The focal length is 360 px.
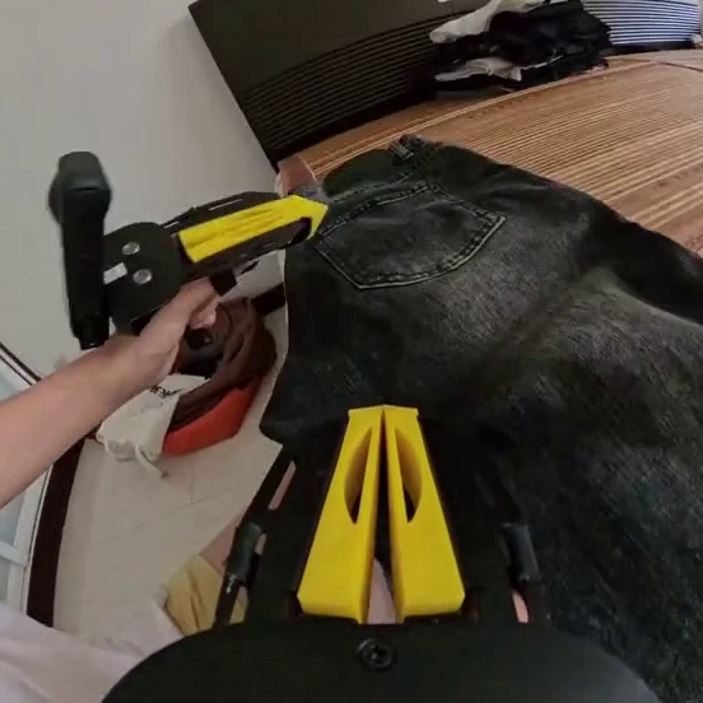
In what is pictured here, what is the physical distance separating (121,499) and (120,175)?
4.322 ft

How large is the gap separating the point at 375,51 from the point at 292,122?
37.9 centimetres

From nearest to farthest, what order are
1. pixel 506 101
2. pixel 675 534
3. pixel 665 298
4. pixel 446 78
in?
pixel 675 534
pixel 665 298
pixel 506 101
pixel 446 78

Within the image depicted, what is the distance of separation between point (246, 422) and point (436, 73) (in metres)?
1.386

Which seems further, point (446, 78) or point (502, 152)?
point (446, 78)

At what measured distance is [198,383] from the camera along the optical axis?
1.335 meters

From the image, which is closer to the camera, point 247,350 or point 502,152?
point 502,152

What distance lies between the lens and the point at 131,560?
1065 millimetres

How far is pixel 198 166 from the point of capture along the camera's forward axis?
1.239m

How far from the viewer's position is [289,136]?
44.38 inches

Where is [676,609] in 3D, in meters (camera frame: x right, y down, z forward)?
(0.145, 0.116, 0.093)

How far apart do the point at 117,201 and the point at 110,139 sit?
0.257 meters

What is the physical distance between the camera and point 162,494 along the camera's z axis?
3.984 feet

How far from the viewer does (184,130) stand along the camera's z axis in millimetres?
1147

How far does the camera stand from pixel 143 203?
128.7cm

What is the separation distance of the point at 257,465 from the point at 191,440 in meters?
0.306

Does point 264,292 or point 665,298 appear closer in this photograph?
point 665,298

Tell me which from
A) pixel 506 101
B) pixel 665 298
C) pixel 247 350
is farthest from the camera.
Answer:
pixel 247 350

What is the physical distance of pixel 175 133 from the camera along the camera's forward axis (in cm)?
114.5

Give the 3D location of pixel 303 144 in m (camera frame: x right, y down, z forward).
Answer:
(-0.177, -0.716, 1.148)

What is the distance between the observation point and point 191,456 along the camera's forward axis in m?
1.279

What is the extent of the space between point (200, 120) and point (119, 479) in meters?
1.509

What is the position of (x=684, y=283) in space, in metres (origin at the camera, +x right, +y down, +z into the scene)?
(0.241, -0.054, 0.192)
